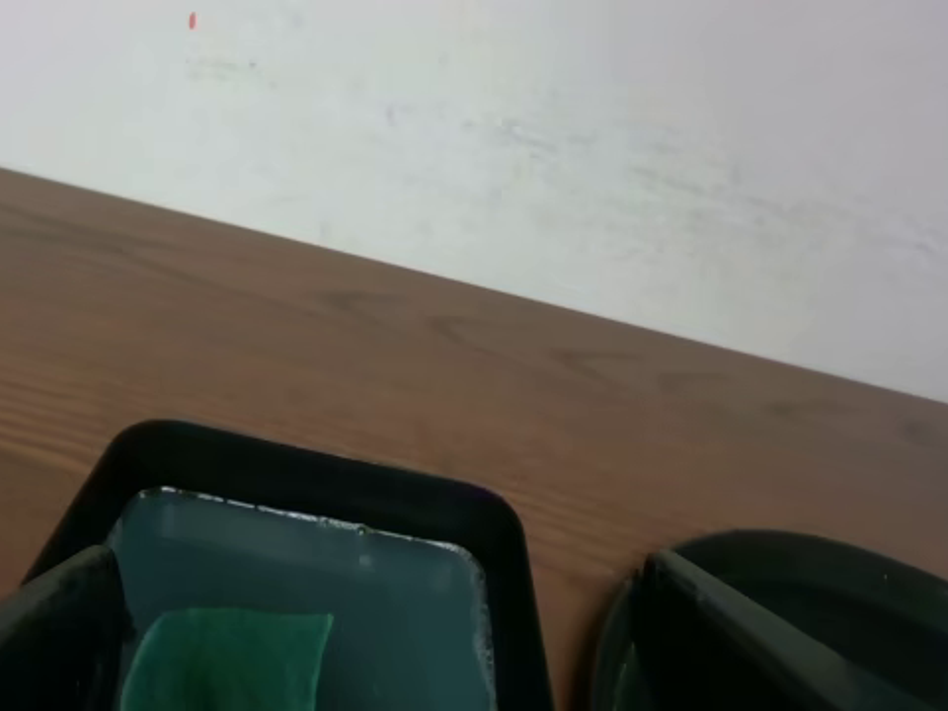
What's the left-right and up-down distance between where the gripper is pointing and the dark green sponge at x=224, y=660? Measure in mm.
left 53 millimeters and down 119 millimeters
Suppose you drive the end effector forward by 100 millimeters. Would you still come up short of the dark green sponge at x=224, y=660?
no
